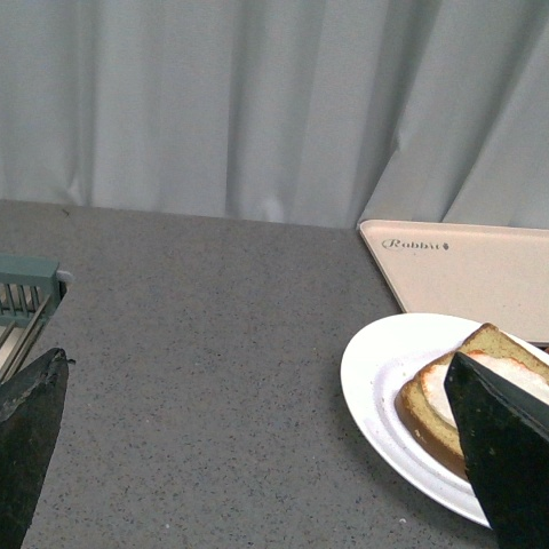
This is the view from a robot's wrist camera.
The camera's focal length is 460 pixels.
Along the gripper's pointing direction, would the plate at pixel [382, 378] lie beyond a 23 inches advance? no
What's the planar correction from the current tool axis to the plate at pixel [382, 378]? 5.8 inches to the right; 8.5 inches down
